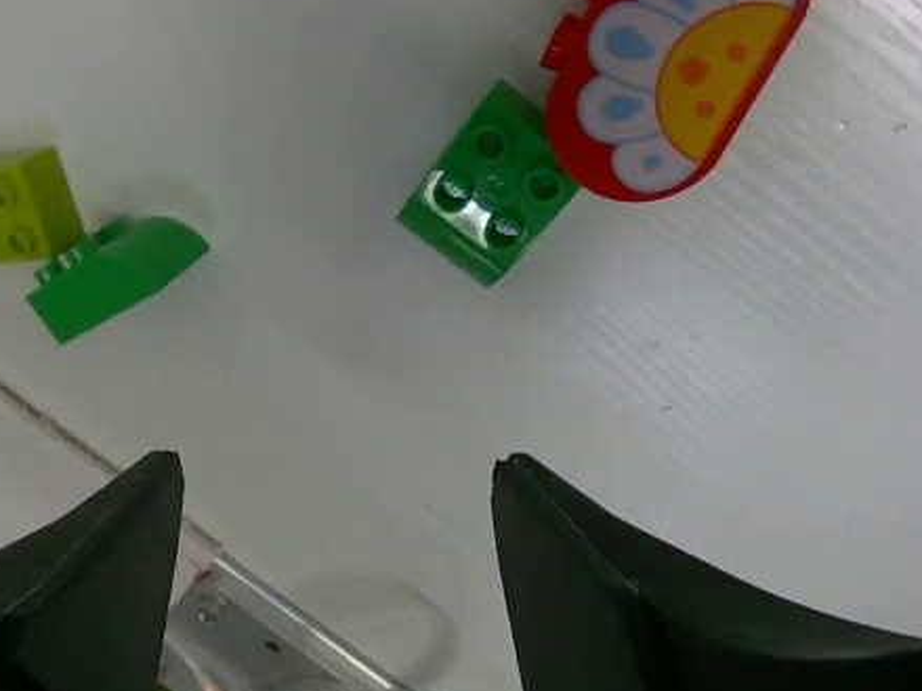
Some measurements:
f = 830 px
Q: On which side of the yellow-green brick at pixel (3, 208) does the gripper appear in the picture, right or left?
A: right
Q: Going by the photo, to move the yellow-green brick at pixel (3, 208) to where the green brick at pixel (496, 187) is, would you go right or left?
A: right
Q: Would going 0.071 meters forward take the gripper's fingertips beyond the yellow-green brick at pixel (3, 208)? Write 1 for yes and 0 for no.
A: 0
